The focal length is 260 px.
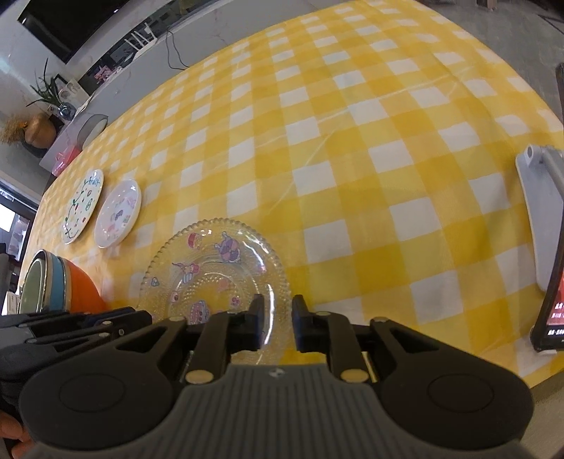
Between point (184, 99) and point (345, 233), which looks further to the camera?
point (184, 99)

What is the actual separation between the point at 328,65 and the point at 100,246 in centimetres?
35.9

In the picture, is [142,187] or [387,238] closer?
[387,238]

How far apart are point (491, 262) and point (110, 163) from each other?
53.6 cm

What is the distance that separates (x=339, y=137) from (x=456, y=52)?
0.201 metres

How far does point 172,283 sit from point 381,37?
0.362 metres

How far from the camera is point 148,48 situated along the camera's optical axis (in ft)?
3.874

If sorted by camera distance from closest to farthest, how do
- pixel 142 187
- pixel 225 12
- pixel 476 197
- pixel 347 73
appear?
pixel 476 197 < pixel 347 73 < pixel 142 187 < pixel 225 12

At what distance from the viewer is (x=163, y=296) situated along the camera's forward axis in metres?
0.174

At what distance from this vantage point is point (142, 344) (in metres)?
0.067

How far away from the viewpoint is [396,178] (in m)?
0.177

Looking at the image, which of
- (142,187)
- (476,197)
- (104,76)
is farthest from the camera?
(104,76)

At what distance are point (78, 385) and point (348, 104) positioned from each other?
0.878 feet

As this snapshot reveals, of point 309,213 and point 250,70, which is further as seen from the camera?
point 250,70

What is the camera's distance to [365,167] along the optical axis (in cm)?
19.1

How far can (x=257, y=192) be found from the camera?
0.733ft

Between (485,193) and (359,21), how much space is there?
32.2 centimetres

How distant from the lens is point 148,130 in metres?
0.373

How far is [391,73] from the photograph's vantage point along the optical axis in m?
0.218

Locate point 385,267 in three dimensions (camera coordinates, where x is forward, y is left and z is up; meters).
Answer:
(0.159, -0.068, -0.018)

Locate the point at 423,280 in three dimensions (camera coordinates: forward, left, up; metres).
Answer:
(0.145, -0.090, -0.026)

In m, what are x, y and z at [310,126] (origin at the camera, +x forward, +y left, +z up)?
(0.229, -0.030, 0.103)

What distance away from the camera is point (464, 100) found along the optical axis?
0.174 metres
